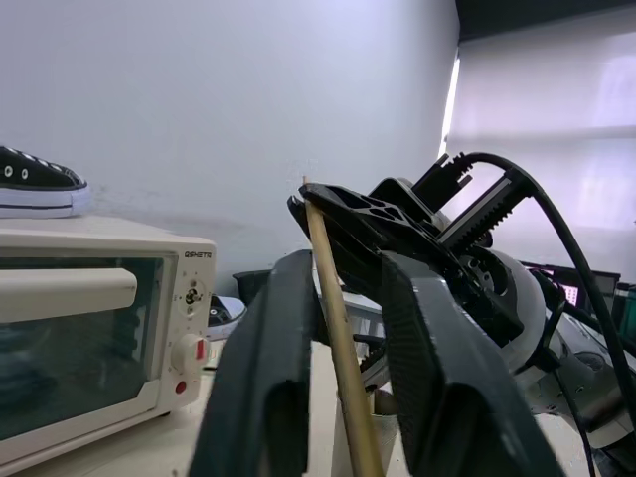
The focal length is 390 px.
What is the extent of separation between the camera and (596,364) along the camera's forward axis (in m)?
0.225

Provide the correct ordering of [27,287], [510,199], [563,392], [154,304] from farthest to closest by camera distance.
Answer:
1. [154,304]
2. [27,287]
3. [563,392]
4. [510,199]

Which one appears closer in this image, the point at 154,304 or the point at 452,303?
the point at 452,303

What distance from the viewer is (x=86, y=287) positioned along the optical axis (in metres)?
0.305

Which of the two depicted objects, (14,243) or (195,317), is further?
(195,317)

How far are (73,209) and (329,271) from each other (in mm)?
465

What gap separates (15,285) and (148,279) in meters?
0.123

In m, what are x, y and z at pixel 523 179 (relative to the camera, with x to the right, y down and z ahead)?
(0.090, -0.027, 0.171)

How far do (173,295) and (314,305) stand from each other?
36.5 cm

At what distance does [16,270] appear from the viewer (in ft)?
0.903

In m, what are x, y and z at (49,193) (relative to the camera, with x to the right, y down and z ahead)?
(-0.298, -0.054, 0.434)

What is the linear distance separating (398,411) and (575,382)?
0.205 metres

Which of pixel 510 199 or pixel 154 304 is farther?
pixel 154 304

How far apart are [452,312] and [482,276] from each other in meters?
0.129

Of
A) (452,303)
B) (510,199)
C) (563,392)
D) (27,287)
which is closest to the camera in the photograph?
(452,303)

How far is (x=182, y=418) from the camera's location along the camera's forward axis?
0.417 m

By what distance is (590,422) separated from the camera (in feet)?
0.775

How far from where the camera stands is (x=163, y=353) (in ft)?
1.320

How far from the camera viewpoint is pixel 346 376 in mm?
84

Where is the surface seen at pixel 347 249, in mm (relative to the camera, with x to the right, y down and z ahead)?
(11, 3, 142)

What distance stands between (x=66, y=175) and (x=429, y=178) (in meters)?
0.450

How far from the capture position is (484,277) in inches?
7.42

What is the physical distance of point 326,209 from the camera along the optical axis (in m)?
0.134
